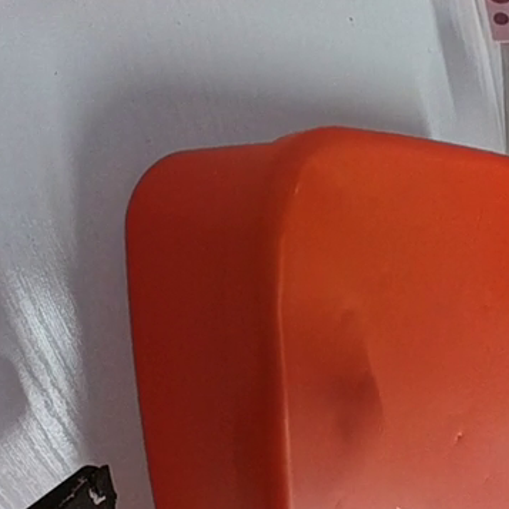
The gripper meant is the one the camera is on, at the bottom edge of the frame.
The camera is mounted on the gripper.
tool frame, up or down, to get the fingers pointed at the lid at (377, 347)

It's up.

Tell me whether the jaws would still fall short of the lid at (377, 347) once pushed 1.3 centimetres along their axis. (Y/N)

Y

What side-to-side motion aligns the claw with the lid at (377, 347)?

That's 0.5 inches to the right.

